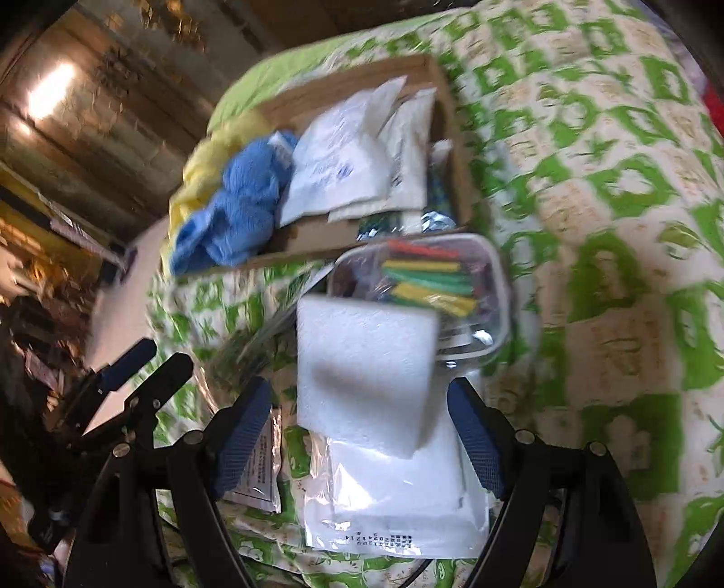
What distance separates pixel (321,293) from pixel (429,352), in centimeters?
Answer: Roughly 6.9 cm.
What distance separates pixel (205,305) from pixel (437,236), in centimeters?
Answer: Roughly 21.6 cm.
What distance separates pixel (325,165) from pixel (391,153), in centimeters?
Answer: Roughly 5.4 cm.
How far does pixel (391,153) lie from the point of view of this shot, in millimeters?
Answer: Pixel (391,153) sits about 161 mm away.
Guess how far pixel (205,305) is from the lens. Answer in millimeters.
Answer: The camera is 239 mm from pixel (205,305).
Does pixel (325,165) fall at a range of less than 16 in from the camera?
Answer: Yes.
